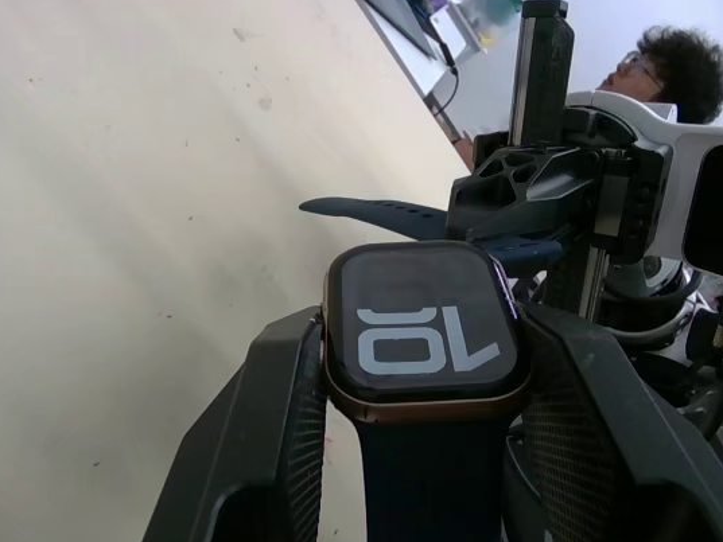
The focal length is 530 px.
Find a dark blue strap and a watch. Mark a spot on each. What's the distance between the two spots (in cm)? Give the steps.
Dark blue strap: at (431, 474), depth ≈ 8.7 cm
Watch: at (426, 359), depth ≈ 8.6 cm
Gap in the image plane ≈ 1.9 cm
Depth gap = 8.7 - 8.6 = 0.1 cm
Total distance = √(gap in the image plane² + depth gap²) = √(1.9² + 0.1²) = 1.9 cm
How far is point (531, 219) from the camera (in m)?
0.13
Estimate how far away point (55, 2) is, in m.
0.20
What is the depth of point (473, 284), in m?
0.10
